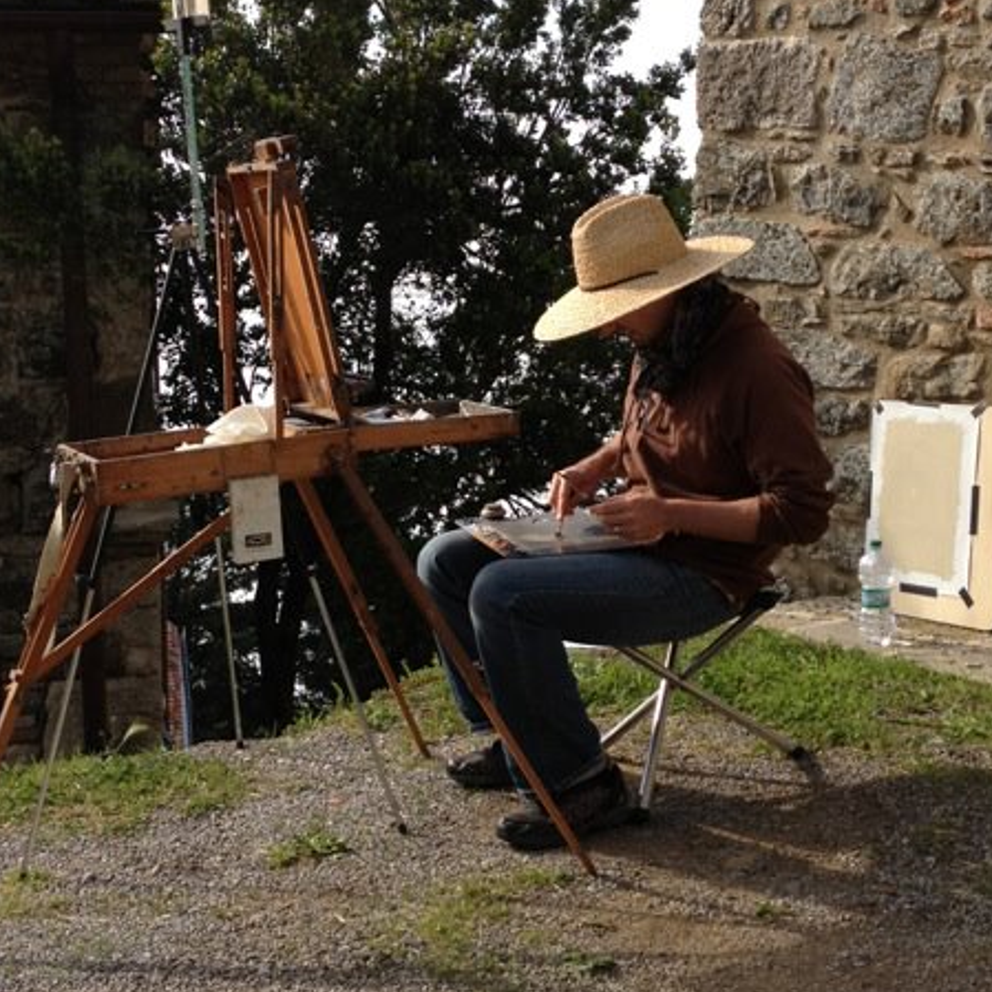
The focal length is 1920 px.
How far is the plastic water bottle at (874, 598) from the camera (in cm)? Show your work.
Edge pixels: (873, 537), (877, 645)
Actual size ≈ 32.2 cm
Size in the image = √((877 − 873)² + (645 − 537)²) = 108 px
Distance from the camera = focal length × actual size ÷ size in the image = 1920 × 32.2 ÷ 108 = 572.4 cm
